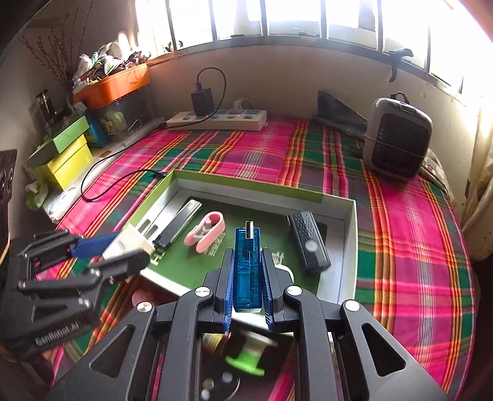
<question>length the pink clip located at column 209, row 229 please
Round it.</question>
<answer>I make the pink clip located at column 209, row 229 about 4 centimeters.</answer>
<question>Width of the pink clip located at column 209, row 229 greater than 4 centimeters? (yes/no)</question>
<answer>no</answer>
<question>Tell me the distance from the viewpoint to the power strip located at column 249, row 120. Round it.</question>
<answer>Roughly 38 centimeters from the viewpoint.</answer>
